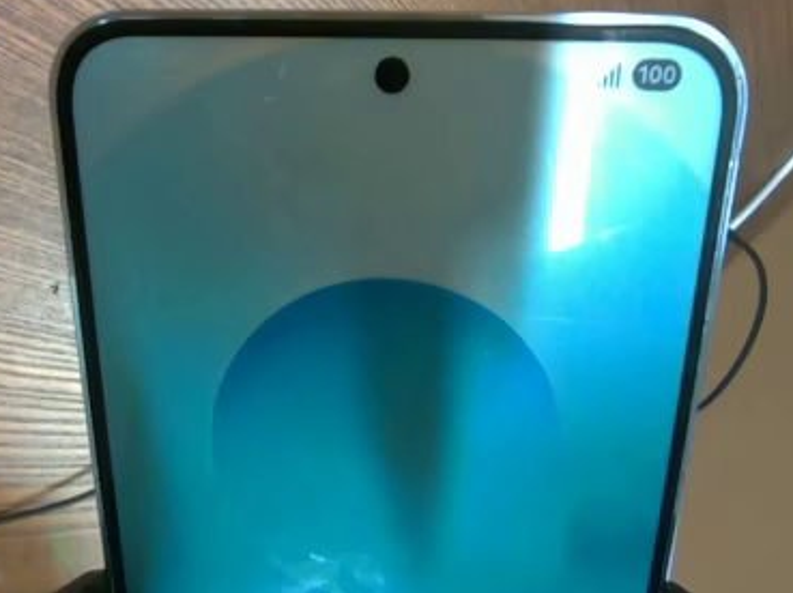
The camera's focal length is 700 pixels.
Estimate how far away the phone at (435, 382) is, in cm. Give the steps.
Real size ≈ 7.2 cm
Edges: (84, 382), (697, 382)
Apparent size = 697 − 84 = 613 px
Depth = focal length × real size / apparent size = 700 × 7.2 / 613 = 8.2 cm
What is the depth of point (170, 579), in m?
0.092
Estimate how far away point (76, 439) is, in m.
0.346
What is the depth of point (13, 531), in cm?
37.1
